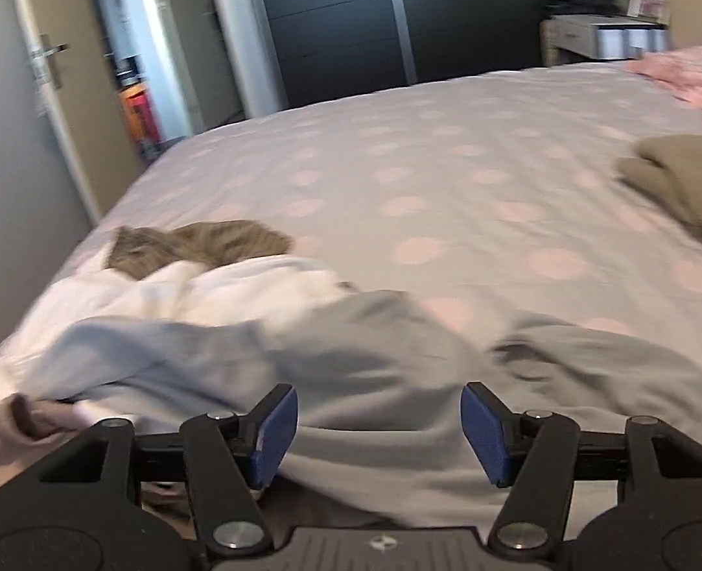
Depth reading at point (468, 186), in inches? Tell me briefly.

Somewhere near 30.4 inches.

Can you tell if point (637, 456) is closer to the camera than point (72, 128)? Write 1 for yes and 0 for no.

1

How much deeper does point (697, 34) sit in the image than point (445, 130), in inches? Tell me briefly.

About 6.3 inches.

